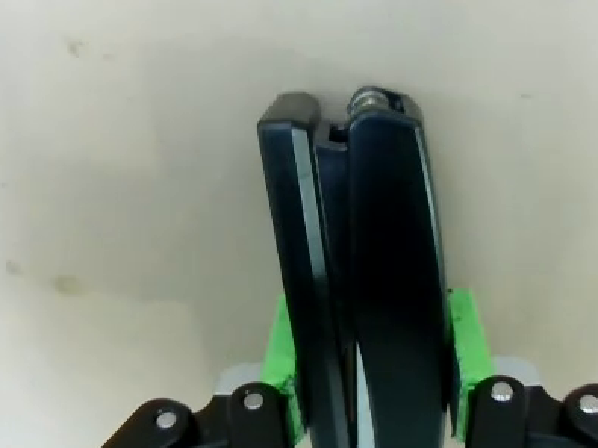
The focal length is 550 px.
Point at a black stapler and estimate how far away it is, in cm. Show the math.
Pixel: (361, 298)
Opposite edges: (289, 310), (446, 284)
Size in pixels = sqrt((446 - 289)^2 + (310 - 284)^2) = 159 px
Actual size ≈ 3.5 cm
Distance from the camera = focal length * actual size / size in pixels = 550 * 3.5 / 159 = 12.1 cm
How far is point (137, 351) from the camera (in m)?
0.176
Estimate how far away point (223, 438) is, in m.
0.098
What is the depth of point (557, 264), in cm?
15.6
